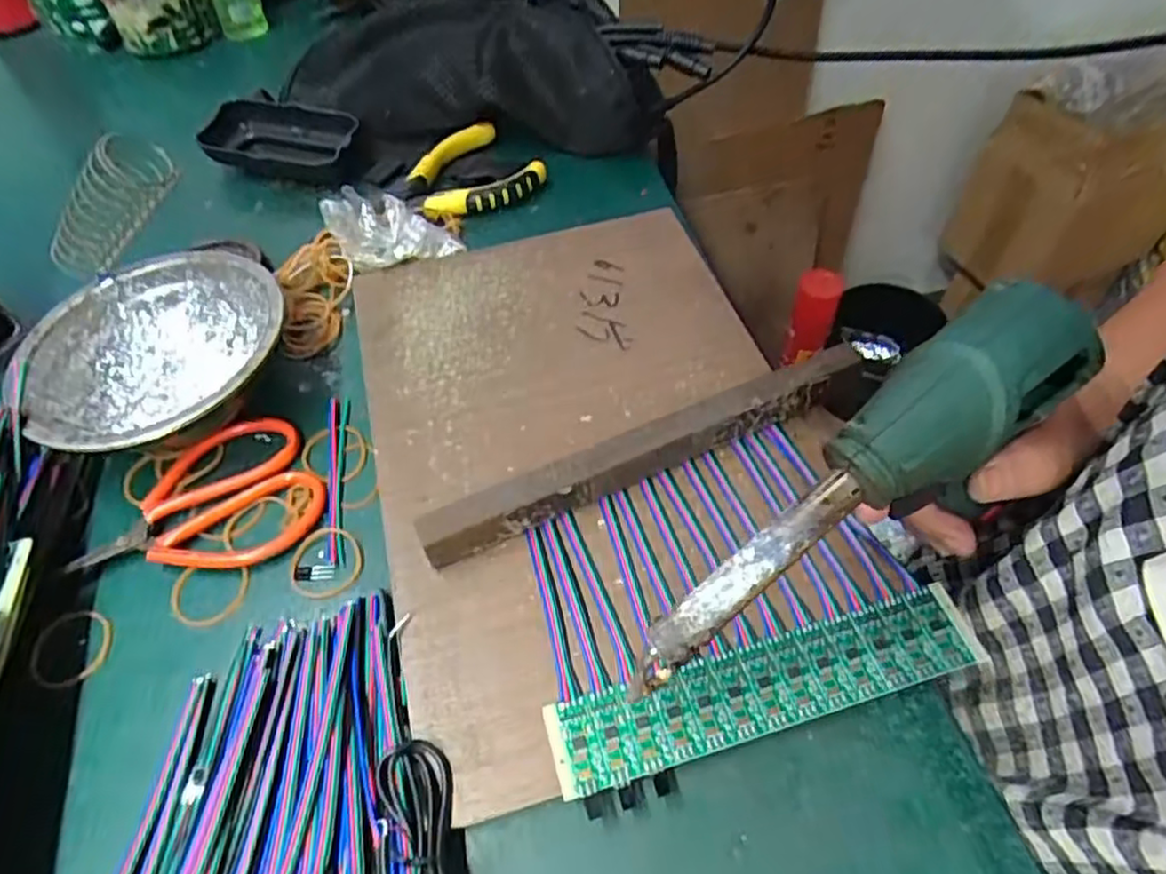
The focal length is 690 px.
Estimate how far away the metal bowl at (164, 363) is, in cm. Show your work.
Endpoints: (10, 367), (283, 315)
Actual size ≈ 14.3 cm
Size in the image = √((283 − 10)² + (367 − 315)²) = 278 px
Depth = focal length × actual size ÷ size in the image = 690 × 14.3 ÷ 278 = 35.5 cm
